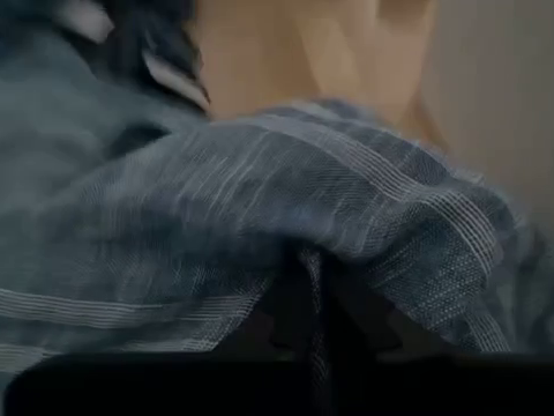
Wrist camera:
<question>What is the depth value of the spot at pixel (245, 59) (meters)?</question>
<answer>About 0.356m</answer>
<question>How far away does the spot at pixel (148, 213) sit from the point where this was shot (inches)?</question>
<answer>About 4.6in</answer>
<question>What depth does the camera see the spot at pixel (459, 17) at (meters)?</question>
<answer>About 0.267m</answer>
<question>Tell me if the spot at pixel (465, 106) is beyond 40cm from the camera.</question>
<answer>No</answer>
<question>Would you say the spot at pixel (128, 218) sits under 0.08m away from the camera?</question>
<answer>No</answer>
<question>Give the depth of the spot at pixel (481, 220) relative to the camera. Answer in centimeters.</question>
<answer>About 9.9cm</answer>
